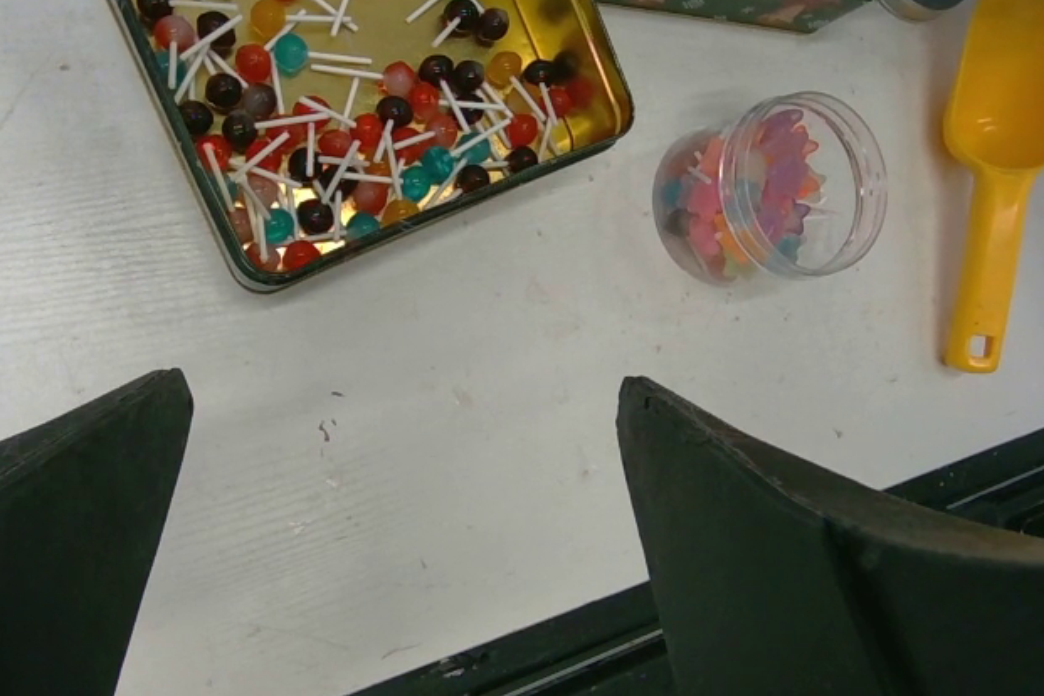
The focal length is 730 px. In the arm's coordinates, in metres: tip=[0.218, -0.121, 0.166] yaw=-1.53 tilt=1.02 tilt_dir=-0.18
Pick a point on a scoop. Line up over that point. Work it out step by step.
Scoop: pixel (1021, 79)
Spot straight below the gripper: (285, 382)
Error right in the picture ~ 0.390 m
Error up in the picture ~ 0.169 m
Picture right, in the arm's axes = (cos(yaw), sin(yaw)) = (cos(-1.53), sin(-1.53)) = (0.041, -0.999)
Picture up, in the arm's axes = (-sin(yaw), cos(yaw)) = (0.999, 0.041)
Move = error right * picture right + error up * picture up = 0.390 * (0.041, -0.999) + 0.169 * (0.999, 0.041) = (0.185, -0.383) m
New position = tip + move = (0.218, -0.121) + (0.185, -0.383) = (0.403, -0.504) m
Length of the move = sqrt(0.185**2 + (-0.383)**2) = 0.425 m
Lined up before the move (within 0.02 m)? 0.425 >= 0.02, so no
